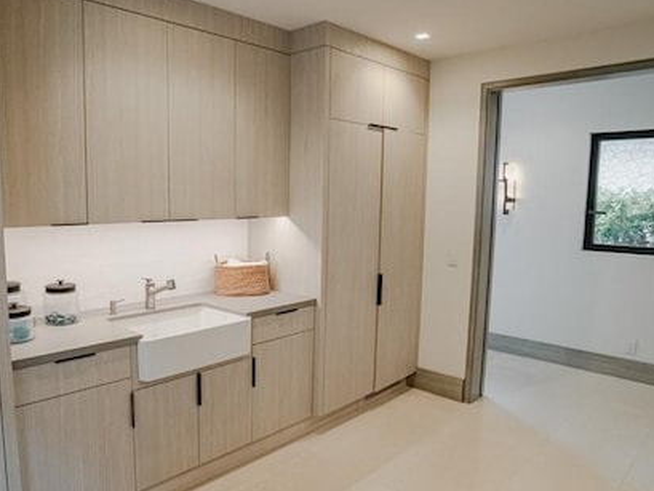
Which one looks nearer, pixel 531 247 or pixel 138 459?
pixel 138 459

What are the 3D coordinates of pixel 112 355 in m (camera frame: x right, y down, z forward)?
(-0.99, 0.51, 2.21)

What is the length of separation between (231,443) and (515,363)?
3.31 meters

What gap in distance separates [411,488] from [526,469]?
78 cm

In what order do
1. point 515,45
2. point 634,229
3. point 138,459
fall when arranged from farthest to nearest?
point 634,229 > point 515,45 > point 138,459

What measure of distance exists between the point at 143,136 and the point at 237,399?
1.54 metres

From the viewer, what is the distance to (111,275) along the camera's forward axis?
2819 millimetres

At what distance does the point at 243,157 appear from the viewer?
3.10 metres

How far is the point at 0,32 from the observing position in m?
1.98

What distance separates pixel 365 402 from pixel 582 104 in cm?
329

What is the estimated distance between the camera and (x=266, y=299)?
3206 mm

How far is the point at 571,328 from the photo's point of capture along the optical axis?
5117mm

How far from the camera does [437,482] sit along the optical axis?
293 centimetres

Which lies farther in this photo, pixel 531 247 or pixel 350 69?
pixel 531 247

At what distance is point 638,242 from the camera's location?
15.7ft

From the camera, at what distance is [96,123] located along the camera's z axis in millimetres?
2348

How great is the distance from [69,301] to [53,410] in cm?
63

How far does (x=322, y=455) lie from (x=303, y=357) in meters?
0.60

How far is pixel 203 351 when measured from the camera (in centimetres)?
259

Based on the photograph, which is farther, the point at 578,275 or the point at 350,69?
the point at 578,275

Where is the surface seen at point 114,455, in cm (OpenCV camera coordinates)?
(-100, 98, 224)

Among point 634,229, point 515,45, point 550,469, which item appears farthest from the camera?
point 634,229

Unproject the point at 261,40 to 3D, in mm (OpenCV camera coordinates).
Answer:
(-418, -1261, 3138)
